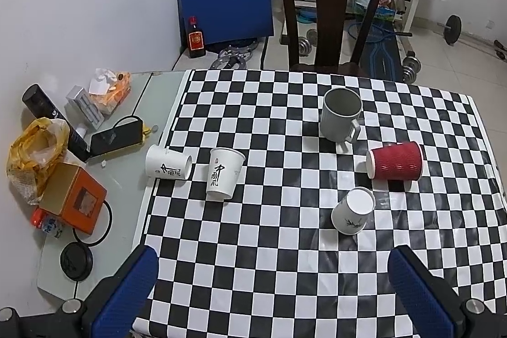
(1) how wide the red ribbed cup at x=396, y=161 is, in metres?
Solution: 0.080 m wide.
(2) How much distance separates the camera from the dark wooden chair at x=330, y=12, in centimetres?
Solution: 101.2 cm.
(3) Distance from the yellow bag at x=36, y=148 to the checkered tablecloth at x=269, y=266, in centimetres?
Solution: Estimated: 53.3 cm.
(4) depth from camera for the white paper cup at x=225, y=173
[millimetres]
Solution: Roughly 527 mm from the viewpoint.
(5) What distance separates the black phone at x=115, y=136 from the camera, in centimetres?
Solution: Depth: 62.5 cm.
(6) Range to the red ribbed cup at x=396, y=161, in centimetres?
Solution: About 52.2 cm from the camera.
